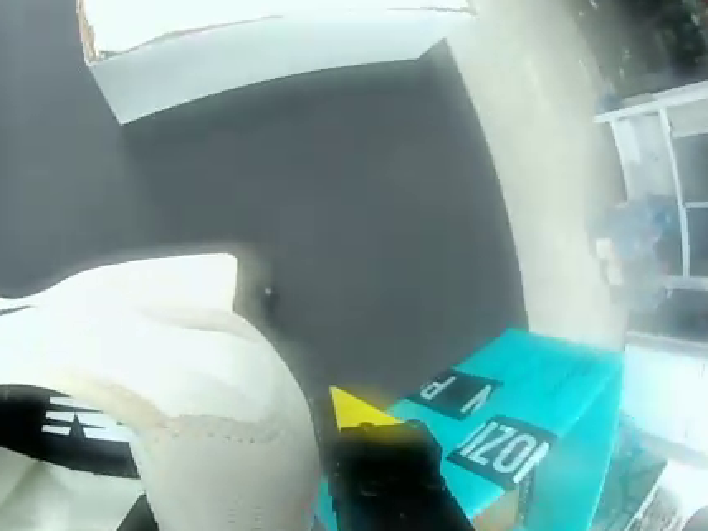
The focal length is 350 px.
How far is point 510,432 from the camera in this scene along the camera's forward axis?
22.1cm

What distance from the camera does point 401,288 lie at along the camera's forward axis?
1.039ft

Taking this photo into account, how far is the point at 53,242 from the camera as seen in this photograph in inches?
7.57

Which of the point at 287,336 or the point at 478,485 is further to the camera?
the point at 287,336

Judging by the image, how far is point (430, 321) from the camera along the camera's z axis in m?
0.333

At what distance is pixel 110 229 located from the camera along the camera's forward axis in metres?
0.212

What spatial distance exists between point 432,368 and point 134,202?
1.013 feet

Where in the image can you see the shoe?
(118, 409)

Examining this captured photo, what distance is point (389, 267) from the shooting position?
311 millimetres

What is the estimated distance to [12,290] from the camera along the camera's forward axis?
0.576ft

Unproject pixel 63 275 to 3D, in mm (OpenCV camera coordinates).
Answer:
(-217, 9, 197)

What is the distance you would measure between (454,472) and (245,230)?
0.235 meters

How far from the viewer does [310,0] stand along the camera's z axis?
6.67 inches

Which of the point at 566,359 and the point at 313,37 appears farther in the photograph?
the point at 566,359

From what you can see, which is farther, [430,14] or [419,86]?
[419,86]

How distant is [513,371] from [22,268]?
1.427ft

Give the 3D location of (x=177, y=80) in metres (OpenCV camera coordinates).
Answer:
(-0.116, -0.127, 0.191)

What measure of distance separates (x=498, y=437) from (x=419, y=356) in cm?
12.4
